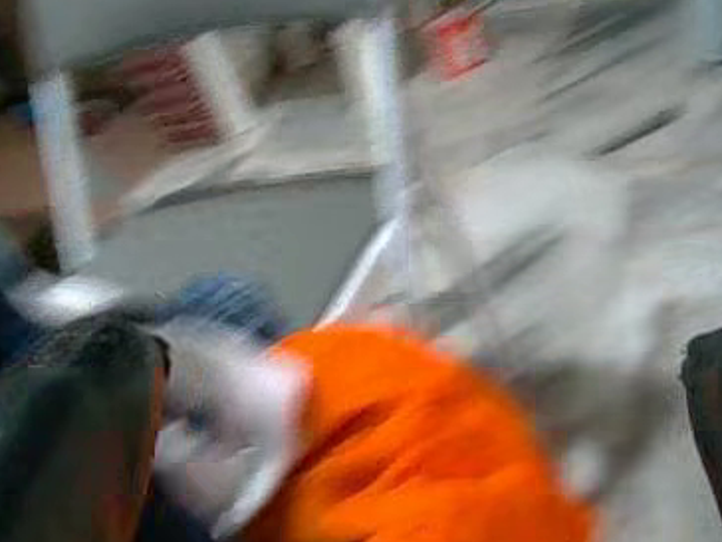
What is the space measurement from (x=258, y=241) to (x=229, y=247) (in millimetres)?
32

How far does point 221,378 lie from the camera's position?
27.2 cm

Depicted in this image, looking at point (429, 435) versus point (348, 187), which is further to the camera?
point (348, 187)

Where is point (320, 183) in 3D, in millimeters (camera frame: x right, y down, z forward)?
(-42, -90, 860)

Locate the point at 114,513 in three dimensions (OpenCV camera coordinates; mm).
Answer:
(-26, 25, 84)

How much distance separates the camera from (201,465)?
0.843 feet

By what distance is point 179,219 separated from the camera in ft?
2.942

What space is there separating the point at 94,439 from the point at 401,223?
26.75 inches

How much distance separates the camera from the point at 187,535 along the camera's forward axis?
23.2 cm

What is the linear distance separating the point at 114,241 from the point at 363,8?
0.379 meters

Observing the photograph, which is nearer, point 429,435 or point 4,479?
point 4,479

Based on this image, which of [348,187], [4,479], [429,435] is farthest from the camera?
[348,187]

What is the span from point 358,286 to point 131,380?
0.599 metres

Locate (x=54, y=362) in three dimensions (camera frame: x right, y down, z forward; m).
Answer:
(-0.030, 0.009, 0.081)

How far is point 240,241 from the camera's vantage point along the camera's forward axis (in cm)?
81.6

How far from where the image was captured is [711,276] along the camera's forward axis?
1.160 metres

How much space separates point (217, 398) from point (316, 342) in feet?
0.237

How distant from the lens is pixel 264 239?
80.5cm

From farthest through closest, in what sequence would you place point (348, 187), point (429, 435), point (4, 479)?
point (348, 187) → point (429, 435) → point (4, 479)

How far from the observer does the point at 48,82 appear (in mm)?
938

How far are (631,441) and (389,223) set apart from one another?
453 mm

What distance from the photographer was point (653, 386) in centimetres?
102.8
